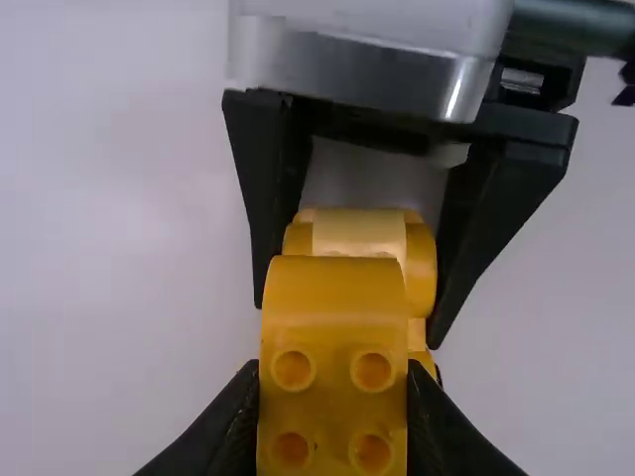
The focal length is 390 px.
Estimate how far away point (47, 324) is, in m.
0.179
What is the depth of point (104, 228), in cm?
18.6
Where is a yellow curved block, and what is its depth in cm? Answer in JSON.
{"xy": [335, 312], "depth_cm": 8.5}
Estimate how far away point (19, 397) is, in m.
0.174
